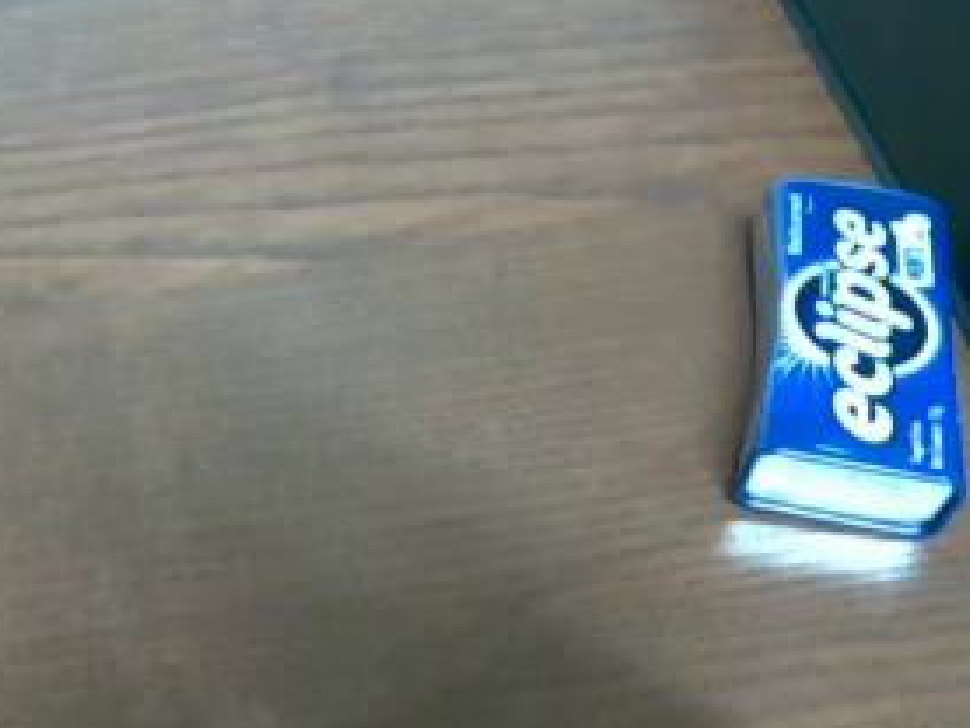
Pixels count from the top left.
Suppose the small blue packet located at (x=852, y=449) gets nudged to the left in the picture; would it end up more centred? Yes
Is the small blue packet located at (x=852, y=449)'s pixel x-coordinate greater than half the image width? Yes
